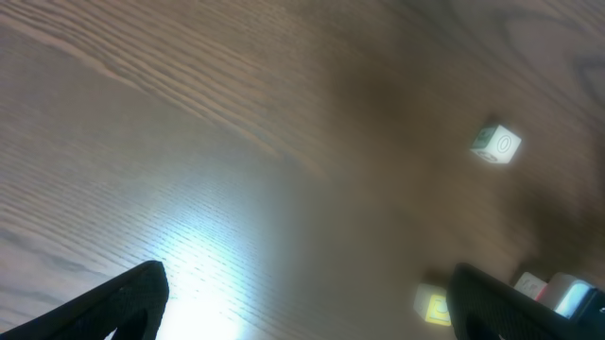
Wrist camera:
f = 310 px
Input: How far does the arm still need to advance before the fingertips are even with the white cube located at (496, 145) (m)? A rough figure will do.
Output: 0.23 m.
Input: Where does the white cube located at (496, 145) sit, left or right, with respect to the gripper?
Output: Right.
